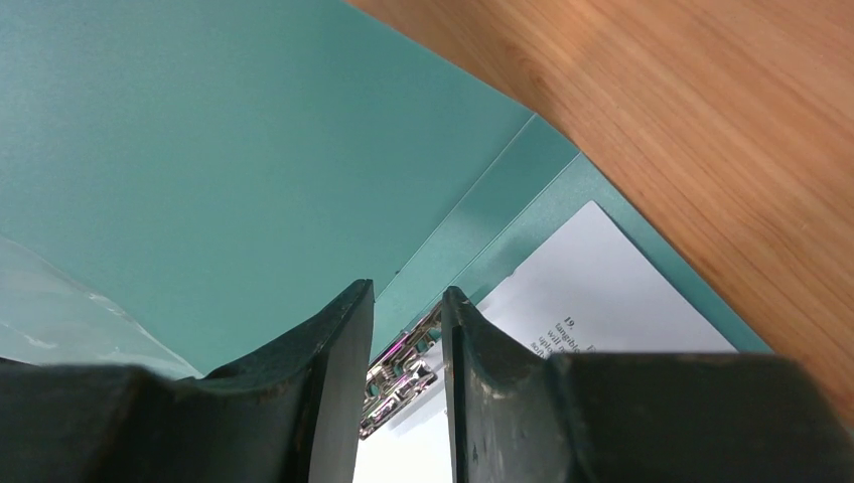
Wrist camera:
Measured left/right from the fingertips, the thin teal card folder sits 9 cm left.
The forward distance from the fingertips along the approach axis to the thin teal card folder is 5 cm.
